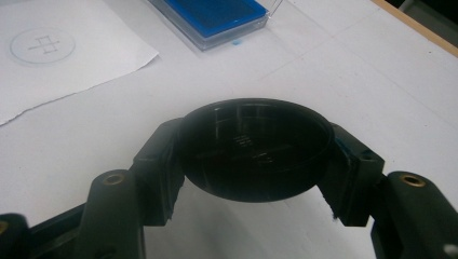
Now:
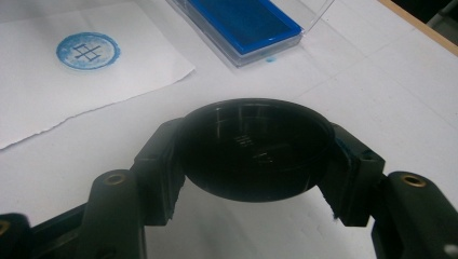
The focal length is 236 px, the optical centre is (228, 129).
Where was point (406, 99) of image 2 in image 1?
[371, 74]
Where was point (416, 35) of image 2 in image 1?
[380, 13]
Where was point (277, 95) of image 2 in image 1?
[243, 76]
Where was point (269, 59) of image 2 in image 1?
[235, 42]
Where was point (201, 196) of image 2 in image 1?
hidden
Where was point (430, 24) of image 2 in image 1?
[401, 8]
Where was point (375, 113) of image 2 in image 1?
[341, 89]
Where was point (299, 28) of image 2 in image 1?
[264, 10]
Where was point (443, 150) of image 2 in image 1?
[405, 119]
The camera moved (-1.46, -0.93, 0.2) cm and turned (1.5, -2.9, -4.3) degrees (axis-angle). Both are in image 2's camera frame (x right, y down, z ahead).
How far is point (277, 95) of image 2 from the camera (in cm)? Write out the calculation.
Same point in image 1: (243, 76)
Lens distortion: small
Without the rotation = (243, 76) rotated by (-1.5, 2.9, 4.3) degrees = (259, 84)
Parallax in x = 259 − 277 = -18 px
Pixels from centre = 259 − 228 = 31 px
Depth = (focal length × move right − pixels from centre × move ahead) ÷ parallax = (236 × (-1.46) − 31 × 0.2) ÷ (-18) = (-344.56 − 6.2) ÷ (-18) = -350.76 ÷ (-18) = 19.5 cm
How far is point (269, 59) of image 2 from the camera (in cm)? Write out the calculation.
Same point in image 1: (235, 42)
Lens distortion: small
Without the rotation = (235, 42) rotated by (-1.5, 2.9, 4.3) degrees = (253, 50)
Parallax in x = 253 − 269 = -16 px
Pixels from centre = 253 − 228 = 25 px
Depth = (focal length × move right − pixels from centre × move ahead) ÷ parallax = (236 × (-1.46) − 25 × 0.2) ÷ (-16) = (-344.56 − 5) ÷ (-16) = -349.56 ÷ (-16) = 21.8 cm
